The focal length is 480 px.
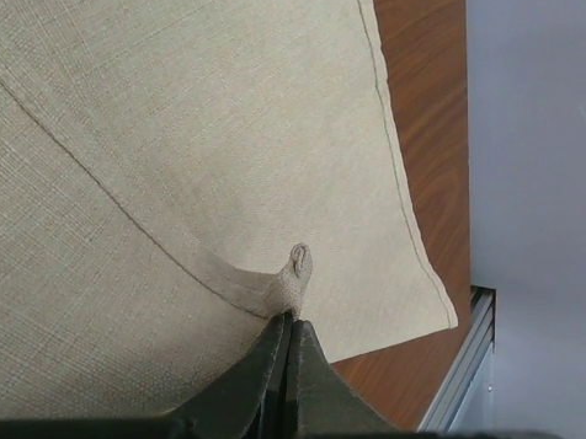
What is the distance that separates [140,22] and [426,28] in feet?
0.735

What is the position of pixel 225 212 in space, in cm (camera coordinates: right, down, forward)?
(-2.6, -0.3, 18.8)

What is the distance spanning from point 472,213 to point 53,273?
0.459 m

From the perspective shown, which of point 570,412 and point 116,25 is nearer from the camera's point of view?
point 116,25

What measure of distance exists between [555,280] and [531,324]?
7.2 cm

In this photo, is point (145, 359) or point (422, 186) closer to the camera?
point (145, 359)

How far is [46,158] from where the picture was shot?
132 millimetres

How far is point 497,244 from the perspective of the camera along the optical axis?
0.512 meters

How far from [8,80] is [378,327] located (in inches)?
9.28

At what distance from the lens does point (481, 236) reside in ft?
1.705

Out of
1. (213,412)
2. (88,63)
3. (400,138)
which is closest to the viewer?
(213,412)

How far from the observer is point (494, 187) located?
0.484m

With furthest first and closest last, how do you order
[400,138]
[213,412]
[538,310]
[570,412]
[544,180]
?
[570,412], [538,310], [544,180], [400,138], [213,412]

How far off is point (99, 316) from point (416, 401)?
0.333 meters

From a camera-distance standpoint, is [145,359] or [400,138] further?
[400,138]

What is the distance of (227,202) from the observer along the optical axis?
18.8cm

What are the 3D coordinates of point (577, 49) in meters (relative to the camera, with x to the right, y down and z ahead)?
(0.233, -0.139, 0.385)

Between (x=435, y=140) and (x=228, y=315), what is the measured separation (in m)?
0.233

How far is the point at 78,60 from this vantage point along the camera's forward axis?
0.136m

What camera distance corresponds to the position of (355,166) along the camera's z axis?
0.863ft

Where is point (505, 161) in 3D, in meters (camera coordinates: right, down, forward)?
(0.209, -0.057, 0.464)

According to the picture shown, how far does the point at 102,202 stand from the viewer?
0.479 feet

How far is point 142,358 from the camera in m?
0.157
